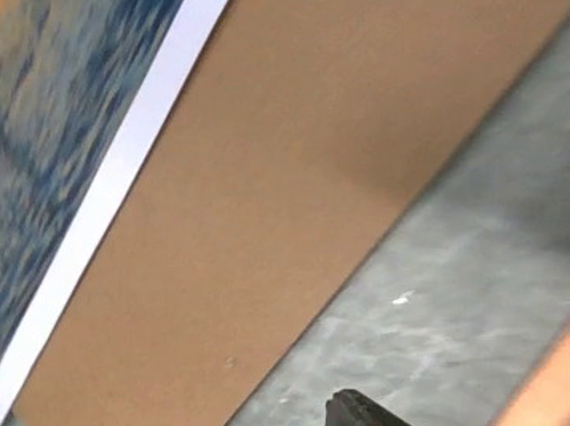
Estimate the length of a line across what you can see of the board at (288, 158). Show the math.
Physical size ≈ 8.8 cm
Endpoints: (190, 76), (382, 237)
Apparent size = √((382 - 190)² + (237 - 76)²) = 251 px
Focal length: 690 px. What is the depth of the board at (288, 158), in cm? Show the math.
Distance = focal length · physical size / apparent size = 690 · 8.8 / 251 = 24.2 cm
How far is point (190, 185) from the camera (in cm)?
25.5
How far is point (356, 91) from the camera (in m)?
0.21
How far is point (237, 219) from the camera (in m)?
0.25
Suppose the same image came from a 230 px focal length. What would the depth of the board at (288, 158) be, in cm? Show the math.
Distance = focal length · physical size / apparent size = 230 · 8.8 / 251 = 8.1 cm
